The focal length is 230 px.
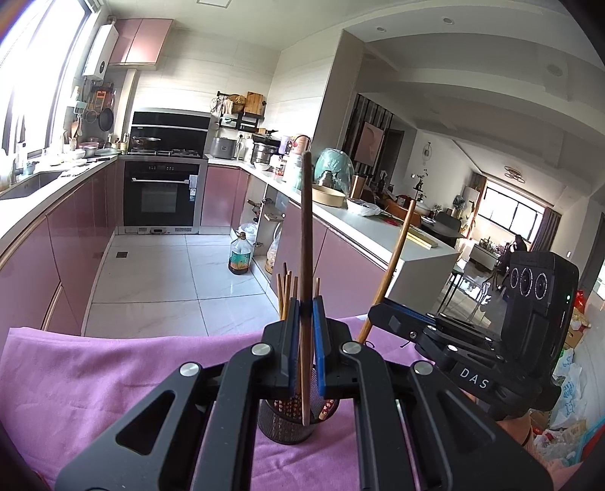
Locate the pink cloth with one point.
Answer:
(113, 377)

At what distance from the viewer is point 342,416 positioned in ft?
0.907

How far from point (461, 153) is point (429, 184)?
4.512 feet

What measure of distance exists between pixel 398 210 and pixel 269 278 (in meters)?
1.170

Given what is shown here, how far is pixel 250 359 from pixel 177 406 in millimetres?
32

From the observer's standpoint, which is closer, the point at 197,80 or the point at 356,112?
the point at 197,80

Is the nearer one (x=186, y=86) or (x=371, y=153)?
(x=186, y=86)

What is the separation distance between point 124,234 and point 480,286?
16.977ft

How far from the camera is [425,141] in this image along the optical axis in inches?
158.69

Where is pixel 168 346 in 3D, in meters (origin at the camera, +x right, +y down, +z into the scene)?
(-0.214, 0.162, 0.296)

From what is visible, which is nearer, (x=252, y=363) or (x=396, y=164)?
(x=252, y=363)

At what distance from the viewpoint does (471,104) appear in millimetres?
1943

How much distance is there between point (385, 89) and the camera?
98.41 inches

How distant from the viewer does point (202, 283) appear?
1.572 metres

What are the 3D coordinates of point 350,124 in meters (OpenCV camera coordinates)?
(0.710, -1.827, 3.185)

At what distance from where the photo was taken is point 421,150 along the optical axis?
407.8 cm

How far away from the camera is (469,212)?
4844 mm

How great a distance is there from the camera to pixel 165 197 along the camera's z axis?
6.174 feet
